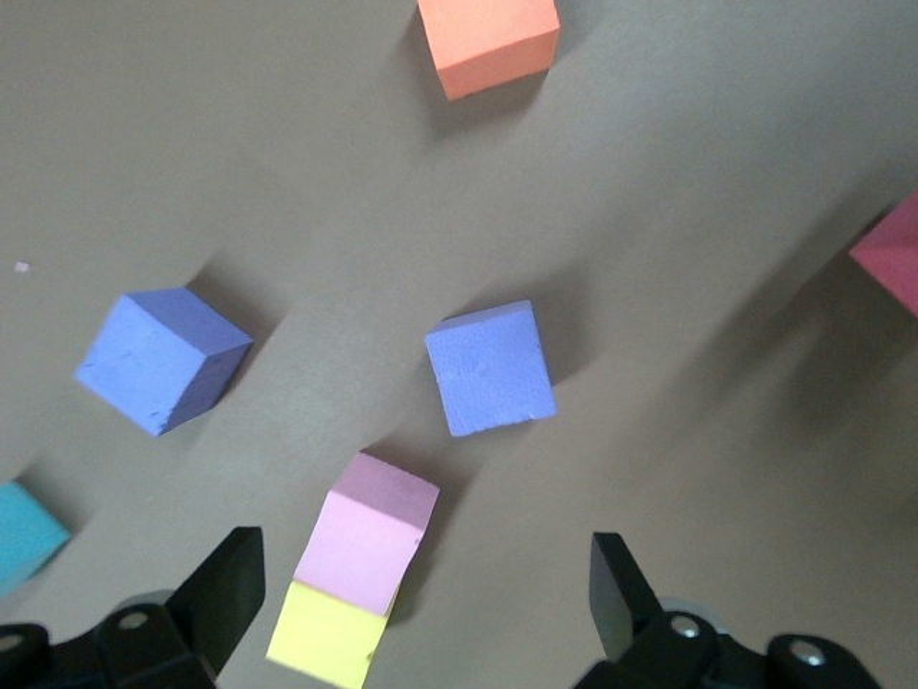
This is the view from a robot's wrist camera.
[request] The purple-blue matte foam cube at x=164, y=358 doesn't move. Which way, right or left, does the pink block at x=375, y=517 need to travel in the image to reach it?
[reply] left
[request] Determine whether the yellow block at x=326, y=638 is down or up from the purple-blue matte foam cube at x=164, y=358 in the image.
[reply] down
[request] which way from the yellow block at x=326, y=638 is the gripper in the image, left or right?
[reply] right
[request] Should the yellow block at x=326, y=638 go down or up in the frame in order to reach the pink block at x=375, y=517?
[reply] up
